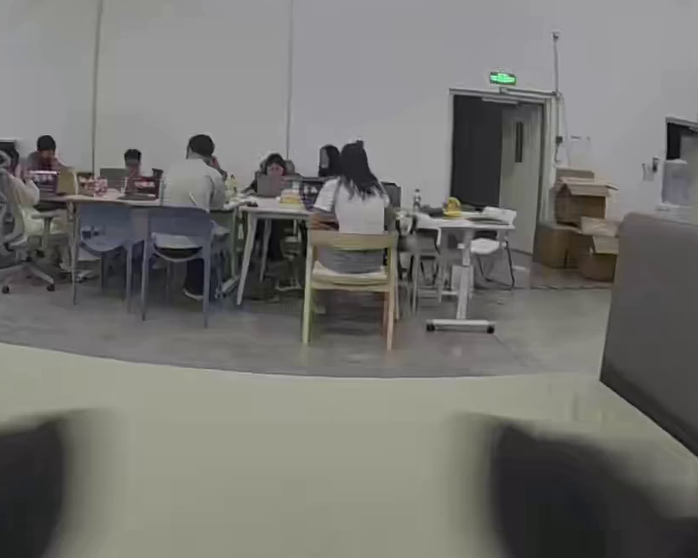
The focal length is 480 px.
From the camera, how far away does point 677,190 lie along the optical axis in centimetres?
411.3

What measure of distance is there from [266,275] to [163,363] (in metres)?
2.072

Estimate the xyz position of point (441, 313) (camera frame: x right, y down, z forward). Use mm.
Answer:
(722, 277, 3768)

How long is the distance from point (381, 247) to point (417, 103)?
3607 millimetres

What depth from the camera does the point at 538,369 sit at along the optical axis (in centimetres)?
274.0

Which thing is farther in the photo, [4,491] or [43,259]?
[43,259]

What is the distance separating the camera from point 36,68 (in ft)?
16.675

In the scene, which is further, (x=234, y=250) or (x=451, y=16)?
(x=451, y=16)

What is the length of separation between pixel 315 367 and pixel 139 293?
181.9 centimetres

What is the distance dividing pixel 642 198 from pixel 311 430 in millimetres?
7187

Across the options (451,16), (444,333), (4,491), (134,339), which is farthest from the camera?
(451,16)

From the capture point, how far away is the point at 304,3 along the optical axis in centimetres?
532.4

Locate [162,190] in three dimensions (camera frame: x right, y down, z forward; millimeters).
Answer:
(-1224, -571, 2975)

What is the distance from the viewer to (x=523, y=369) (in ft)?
8.982

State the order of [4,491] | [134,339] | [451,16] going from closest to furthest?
[4,491]
[134,339]
[451,16]

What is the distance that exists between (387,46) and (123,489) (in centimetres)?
587.7

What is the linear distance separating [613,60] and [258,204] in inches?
224.70

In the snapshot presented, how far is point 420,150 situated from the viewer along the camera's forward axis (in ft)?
19.429

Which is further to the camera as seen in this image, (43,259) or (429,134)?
(429,134)

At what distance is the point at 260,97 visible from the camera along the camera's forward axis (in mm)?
5544

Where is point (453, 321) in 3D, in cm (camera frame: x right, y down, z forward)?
(72.5, 30.7, 334.1)

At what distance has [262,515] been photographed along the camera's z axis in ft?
2.576

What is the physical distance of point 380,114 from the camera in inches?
226.80
